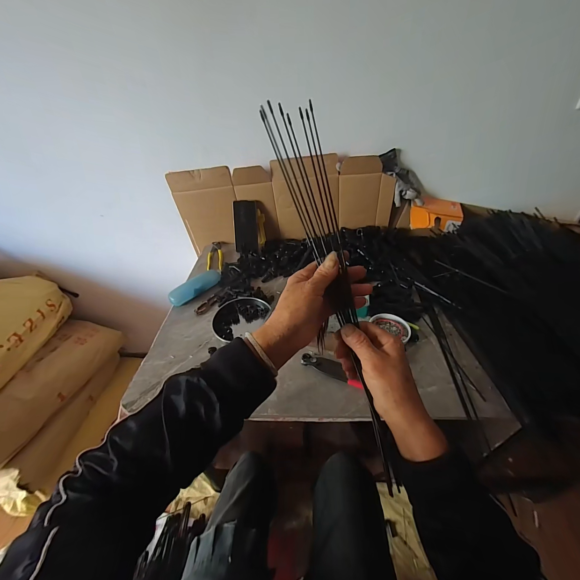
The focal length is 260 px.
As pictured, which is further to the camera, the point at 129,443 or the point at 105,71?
the point at 105,71

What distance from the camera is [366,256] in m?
0.812

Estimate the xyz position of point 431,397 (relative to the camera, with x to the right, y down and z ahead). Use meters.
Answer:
(0.259, 0.197, 0.481)

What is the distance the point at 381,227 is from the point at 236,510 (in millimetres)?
862

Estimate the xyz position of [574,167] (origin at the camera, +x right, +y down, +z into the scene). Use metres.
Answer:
(0.879, -0.378, 0.813)

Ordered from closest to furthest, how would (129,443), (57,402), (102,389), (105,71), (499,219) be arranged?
(129,443) < (499,219) < (105,71) < (57,402) < (102,389)

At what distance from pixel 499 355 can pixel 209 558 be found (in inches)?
26.08

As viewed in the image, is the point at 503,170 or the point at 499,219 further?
the point at 503,170

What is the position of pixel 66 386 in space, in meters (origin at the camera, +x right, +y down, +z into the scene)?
(-0.846, 0.365, 0.994)

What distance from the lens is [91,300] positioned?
4.038 ft

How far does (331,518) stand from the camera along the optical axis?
0.525 meters

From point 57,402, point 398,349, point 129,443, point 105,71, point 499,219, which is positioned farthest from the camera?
point 57,402

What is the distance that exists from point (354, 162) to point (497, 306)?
51.8 cm

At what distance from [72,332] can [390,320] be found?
4.265ft

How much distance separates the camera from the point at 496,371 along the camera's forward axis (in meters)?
0.510

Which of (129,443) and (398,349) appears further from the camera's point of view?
(398,349)

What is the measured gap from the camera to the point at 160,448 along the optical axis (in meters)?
0.233

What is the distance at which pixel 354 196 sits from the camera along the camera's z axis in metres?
0.836

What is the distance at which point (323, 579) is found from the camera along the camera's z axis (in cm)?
46.7

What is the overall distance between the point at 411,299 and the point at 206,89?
0.983 m

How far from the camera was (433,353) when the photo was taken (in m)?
0.562

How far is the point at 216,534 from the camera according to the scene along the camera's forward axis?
499mm

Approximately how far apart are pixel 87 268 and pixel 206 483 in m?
1.057
